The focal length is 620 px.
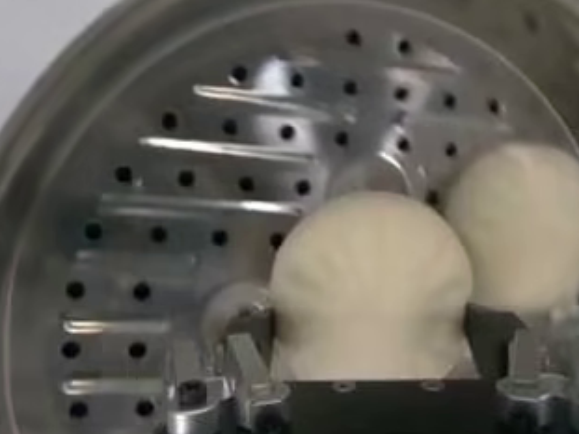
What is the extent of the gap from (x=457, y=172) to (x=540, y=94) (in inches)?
2.37

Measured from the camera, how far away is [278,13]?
26.2 cm

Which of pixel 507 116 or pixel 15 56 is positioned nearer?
pixel 507 116

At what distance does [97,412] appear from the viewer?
251mm

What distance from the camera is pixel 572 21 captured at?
237 mm

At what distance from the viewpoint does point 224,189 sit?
0.853 feet

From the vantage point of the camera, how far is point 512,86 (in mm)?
289

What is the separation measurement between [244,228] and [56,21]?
0.21m

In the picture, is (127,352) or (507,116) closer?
(127,352)

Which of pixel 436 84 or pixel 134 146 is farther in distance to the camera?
pixel 436 84

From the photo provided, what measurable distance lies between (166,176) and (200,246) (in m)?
0.03

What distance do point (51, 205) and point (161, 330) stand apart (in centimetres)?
6.4

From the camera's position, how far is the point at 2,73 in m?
0.38

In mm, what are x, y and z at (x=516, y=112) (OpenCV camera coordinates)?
(111, -51, 290)

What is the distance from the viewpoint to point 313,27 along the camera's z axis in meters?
0.27

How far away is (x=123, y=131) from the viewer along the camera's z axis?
248 mm

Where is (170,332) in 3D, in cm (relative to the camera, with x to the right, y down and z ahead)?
(-4.7, 4.6, 25.6)

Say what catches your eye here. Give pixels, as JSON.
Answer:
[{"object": "baozi", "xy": [369, 282]}]
